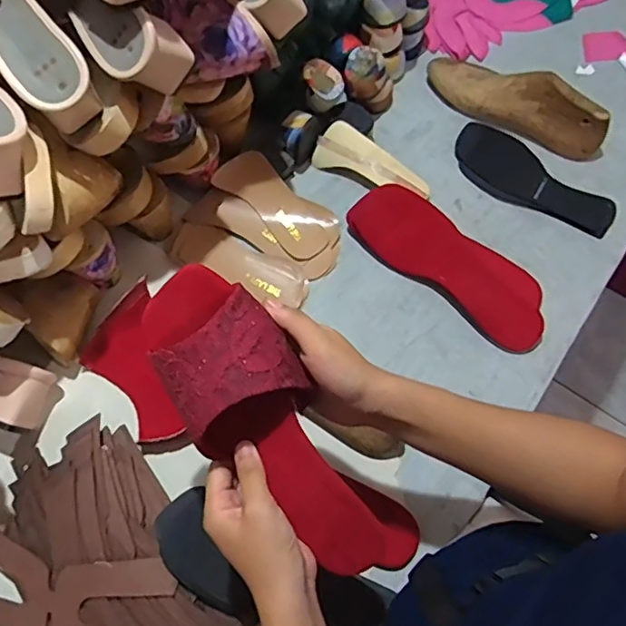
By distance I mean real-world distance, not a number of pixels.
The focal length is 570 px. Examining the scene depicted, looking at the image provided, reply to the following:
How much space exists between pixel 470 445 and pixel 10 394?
42.3 cm

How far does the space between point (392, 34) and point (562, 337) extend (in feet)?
1.44

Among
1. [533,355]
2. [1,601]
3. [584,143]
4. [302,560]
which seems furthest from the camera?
[584,143]

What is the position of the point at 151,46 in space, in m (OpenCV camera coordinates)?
(-0.127, -0.209, 0.446)

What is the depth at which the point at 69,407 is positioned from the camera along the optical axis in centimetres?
59.3

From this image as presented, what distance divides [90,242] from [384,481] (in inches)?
14.91

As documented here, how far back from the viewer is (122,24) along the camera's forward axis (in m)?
0.45

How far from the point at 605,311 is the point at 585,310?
95.1 centimetres

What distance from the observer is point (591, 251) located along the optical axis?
69.7 cm

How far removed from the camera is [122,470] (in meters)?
0.54

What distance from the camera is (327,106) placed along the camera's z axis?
2.332 ft

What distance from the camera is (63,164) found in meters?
0.50

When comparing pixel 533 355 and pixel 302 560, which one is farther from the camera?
pixel 533 355

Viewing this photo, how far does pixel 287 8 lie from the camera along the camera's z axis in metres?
0.57

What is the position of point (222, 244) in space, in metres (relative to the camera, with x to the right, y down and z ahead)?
(-0.106, -0.081, 0.668)

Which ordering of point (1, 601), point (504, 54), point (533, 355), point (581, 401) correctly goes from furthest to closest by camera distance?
1. point (581, 401)
2. point (504, 54)
3. point (533, 355)
4. point (1, 601)

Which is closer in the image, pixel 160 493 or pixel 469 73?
pixel 160 493

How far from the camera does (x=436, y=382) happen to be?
0.62 metres

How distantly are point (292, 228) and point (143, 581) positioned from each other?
1.329 ft

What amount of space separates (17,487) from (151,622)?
0.18 m

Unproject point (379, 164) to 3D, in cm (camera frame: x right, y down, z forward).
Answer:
(8.3, -18.4, 70.3)

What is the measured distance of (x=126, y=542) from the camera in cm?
49.6

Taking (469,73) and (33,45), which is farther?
(469,73)
